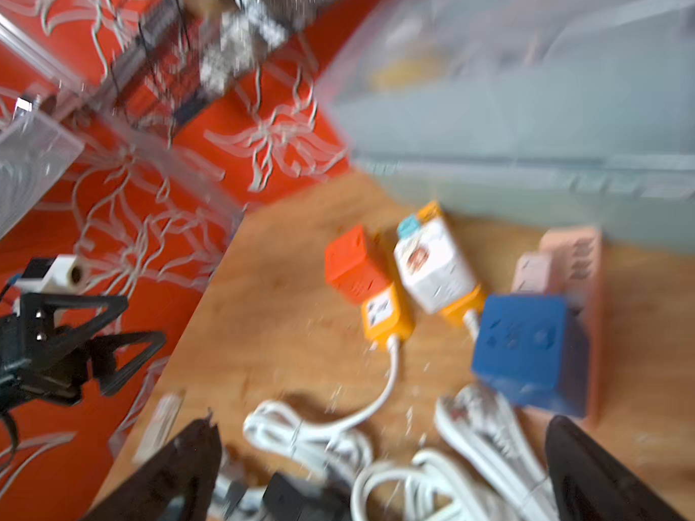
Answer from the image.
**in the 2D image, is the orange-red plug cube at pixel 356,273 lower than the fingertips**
No.

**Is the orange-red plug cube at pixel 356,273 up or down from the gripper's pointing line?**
Go down.

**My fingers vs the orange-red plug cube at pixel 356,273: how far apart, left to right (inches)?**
From here, 1.2 in to the left.

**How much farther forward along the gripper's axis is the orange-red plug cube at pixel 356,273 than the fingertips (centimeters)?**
Roughly 28.6 cm.

